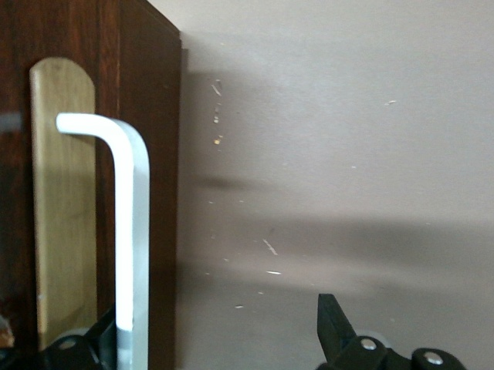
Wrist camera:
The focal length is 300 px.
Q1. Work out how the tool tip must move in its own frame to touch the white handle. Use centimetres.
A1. left: 3.8 cm, up: 8.5 cm, back: 4.2 cm

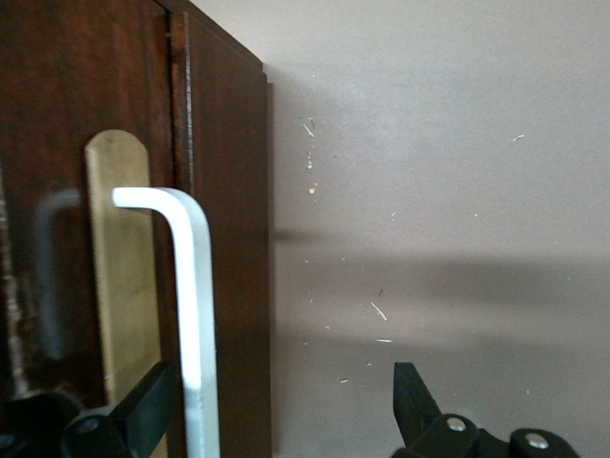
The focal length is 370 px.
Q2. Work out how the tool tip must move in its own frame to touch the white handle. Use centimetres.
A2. left: 3.2 cm, up: 7.1 cm, back: 3.1 cm

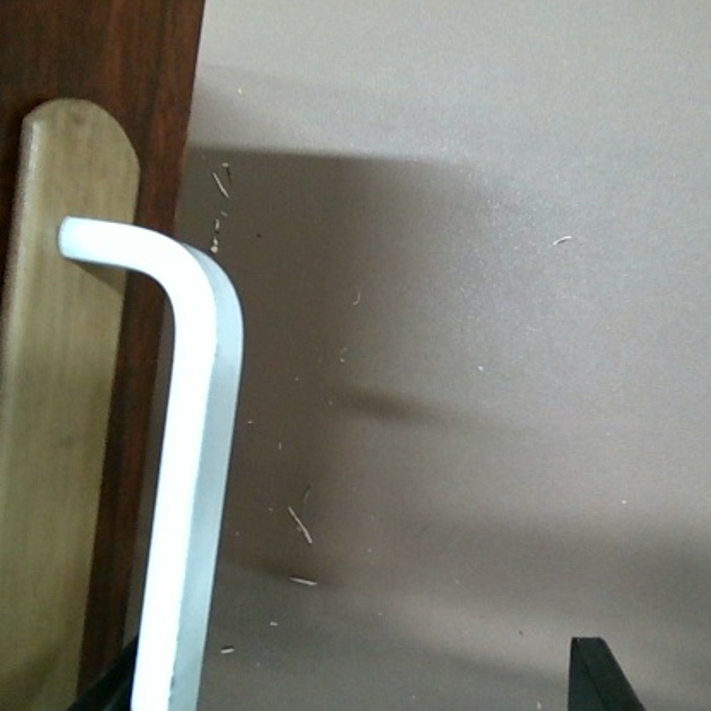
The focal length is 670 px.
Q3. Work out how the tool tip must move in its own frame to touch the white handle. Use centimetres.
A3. left: 2.3 cm, up: 8.2 cm, back: 5.3 cm

